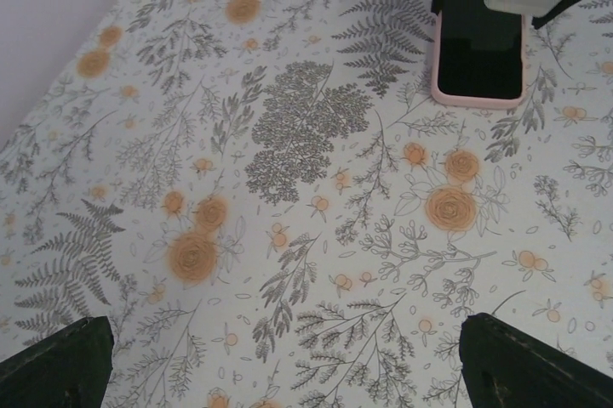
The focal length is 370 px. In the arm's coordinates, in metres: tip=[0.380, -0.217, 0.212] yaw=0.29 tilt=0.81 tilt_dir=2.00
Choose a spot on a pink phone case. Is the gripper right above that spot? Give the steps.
Pink phone case: at (447, 99)
Spot straight below the gripper: (324, 341)
Offset right in the picture ≈ 0.119 m
Offset up in the picture ≈ 0.200 m
Picture right, in the arm's axes = (cos(yaw), sin(yaw)) = (cos(0.29), sin(0.29)) = (0.958, 0.286)
Picture up, in the arm's axes = (-sin(yaw), cos(yaw)) = (-0.286, 0.958)
Move = offset right * picture right + offset up * picture up = 0.119 * (0.958, 0.286) + 0.200 * (-0.286, 0.958) = (0.057, 0.226) m
Target = tip + move = (0.380, -0.217) + (0.057, 0.226) = (0.437, 0.009) m
Distance to move = sqrt(0.057^2 + 0.226^2) = 0.233 m
Lined up (within 0.02 m)? 0.233 >= 0.02, so no
